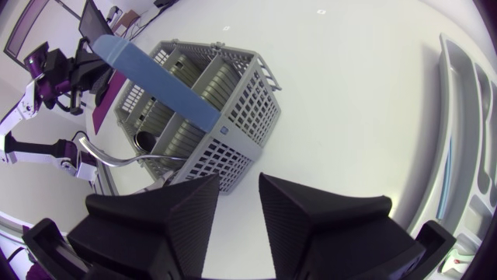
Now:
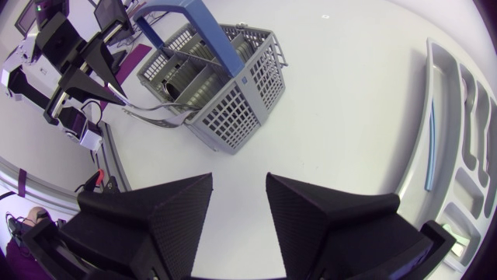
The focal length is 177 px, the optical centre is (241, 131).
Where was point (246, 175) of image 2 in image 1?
[243, 216]
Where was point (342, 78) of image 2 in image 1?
[348, 92]
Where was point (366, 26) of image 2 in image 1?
[369, 20]
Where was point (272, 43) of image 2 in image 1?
[257, 69]
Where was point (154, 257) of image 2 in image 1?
on the gripper
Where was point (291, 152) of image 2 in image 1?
hidden
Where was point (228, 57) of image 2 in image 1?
[195, 112]
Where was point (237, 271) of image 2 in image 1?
out of view
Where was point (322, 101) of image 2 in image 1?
[325, 124]
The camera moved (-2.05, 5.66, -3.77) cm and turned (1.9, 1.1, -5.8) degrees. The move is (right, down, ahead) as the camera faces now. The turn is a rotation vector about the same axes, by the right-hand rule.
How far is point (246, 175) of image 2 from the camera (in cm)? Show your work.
Same point in image 1: (243, 216)
Lens distortion: too large to triangulate
Depth ≈ 25.3 cm
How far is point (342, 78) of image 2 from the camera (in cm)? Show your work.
Same point in image 1: (348, 92)
Lens distortion: too large to triangulate
Depth ≈ 25.9 cm
